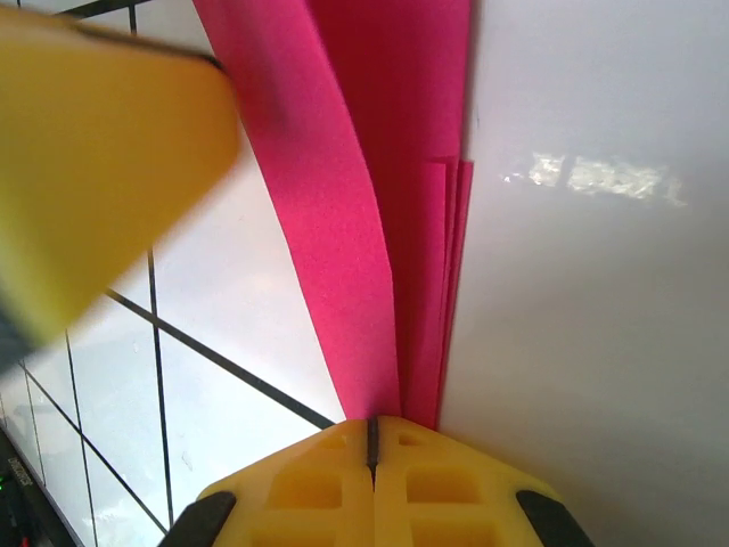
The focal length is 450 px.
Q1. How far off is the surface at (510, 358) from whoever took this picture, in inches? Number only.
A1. 2.9

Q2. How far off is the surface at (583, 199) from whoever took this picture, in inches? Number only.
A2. 2.5

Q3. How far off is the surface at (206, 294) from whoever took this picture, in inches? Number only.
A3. 5.2

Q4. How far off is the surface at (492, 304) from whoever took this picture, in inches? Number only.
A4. 2.9

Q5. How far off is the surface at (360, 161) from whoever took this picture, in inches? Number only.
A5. 3.1

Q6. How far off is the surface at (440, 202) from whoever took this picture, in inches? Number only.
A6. 2.9

